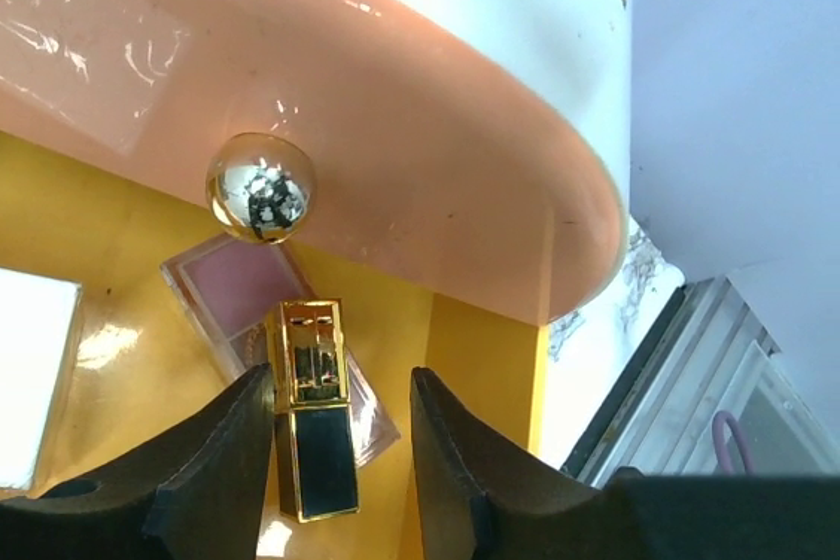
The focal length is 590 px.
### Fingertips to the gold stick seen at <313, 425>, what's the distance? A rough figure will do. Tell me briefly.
approx 5 cm

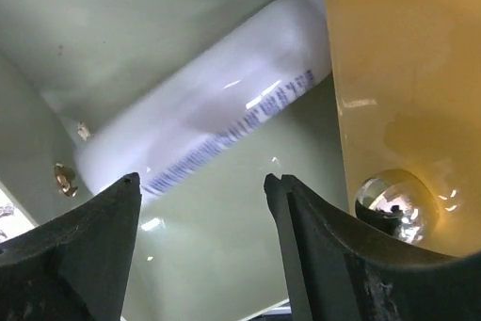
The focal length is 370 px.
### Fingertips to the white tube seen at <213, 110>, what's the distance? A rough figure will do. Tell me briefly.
approx 3 cm

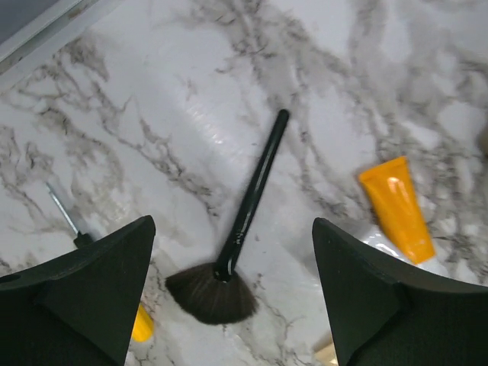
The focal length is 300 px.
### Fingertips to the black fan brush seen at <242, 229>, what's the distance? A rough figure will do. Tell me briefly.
approx 10 cm

